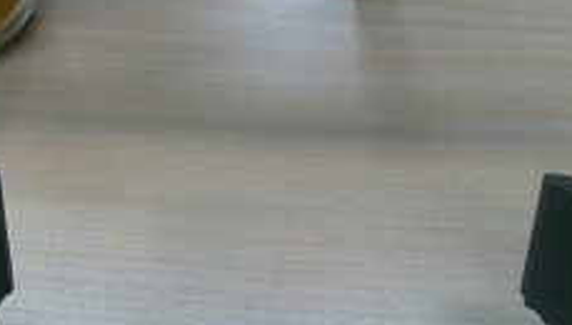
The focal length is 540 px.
(1) camera to pixel (251, 103) distance pls
Solution: About 18.6 cm.
(2) camera to pixel (276, 206) distance pls
Solution: About 16.4 cm.
(3) camera to pixel (106, 276) distance pls
Solution: About 15.1 cm.
(4) camera to pixel (103, 58) distance pls
Solution: About 20.0 cm.
(5) camera to pixel (348, 323) distance pls
Solution: About 14.4 cm.
(6) camera to pixel (400, 238) distance pls
Solution: About 15.8 cm.
(7) Could you tell me how far apart pixel (103, 58) and pixel (66, 151) really are?
Solution: About 4.4 cm.
(8) Is distance camera to pixel (66, 151) smaller than 23 cm? Return a boolean.
Solution: True
